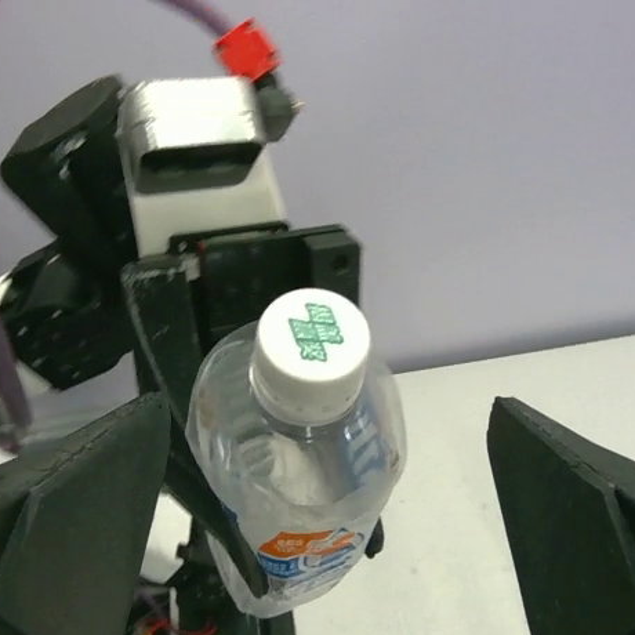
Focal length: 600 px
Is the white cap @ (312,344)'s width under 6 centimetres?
yes
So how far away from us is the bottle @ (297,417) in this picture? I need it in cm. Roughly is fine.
16 centimetres
